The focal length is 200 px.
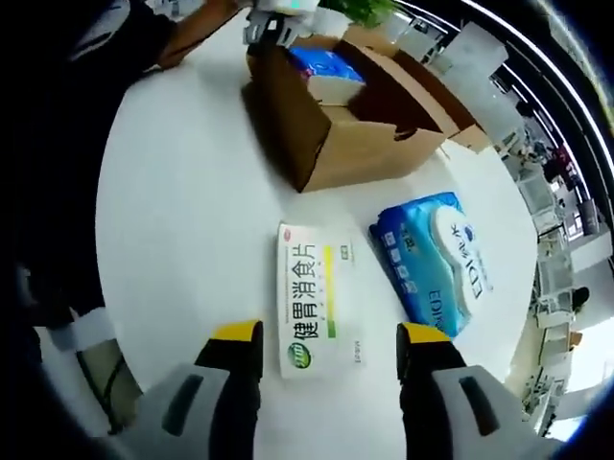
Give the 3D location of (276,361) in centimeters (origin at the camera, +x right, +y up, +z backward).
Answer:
(-3.6, -10.3, -13.6)

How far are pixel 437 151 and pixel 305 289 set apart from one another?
14.56 inches

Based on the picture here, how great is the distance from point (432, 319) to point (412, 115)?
0.238 meters

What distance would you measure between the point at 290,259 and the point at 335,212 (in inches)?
3.13

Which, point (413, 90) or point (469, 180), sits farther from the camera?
point (469, 180)

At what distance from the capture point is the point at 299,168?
0.180 metres

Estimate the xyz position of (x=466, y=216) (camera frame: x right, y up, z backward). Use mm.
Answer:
(253, 31, -286)

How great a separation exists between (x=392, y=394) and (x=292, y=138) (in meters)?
0.278

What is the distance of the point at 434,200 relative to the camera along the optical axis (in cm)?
18.1

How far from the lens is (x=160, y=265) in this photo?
0.131m

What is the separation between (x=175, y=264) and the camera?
136 mm

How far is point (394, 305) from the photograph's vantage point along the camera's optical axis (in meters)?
0.186

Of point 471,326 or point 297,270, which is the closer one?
point 297,270

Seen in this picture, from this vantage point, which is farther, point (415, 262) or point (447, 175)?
point (447, 175)

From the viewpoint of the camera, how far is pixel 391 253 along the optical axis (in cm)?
19.2

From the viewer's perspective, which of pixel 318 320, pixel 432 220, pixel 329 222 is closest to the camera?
pixel 318 320

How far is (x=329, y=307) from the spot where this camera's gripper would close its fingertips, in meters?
0.013

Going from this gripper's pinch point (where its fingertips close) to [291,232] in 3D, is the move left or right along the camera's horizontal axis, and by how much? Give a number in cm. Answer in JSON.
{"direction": "left", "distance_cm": 3.4}

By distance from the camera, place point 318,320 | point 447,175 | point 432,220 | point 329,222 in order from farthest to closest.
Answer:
point 447,175
point 329,222
point 432,220
point 318,320

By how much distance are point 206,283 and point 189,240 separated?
4.1 cm

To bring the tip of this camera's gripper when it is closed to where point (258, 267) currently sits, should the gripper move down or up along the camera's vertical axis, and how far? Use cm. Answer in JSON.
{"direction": "up", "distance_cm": 2.7}

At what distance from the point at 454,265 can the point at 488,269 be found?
0.703 ft

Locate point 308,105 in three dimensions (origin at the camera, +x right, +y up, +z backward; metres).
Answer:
(-0.010, 0.101, -0.136)

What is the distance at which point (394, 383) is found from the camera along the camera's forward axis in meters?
0.154

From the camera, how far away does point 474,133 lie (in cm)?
17.2

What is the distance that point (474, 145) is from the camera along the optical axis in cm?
20.9

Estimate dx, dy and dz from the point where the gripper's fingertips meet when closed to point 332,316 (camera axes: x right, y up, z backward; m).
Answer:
(-0.003, -0.005, -0.010)
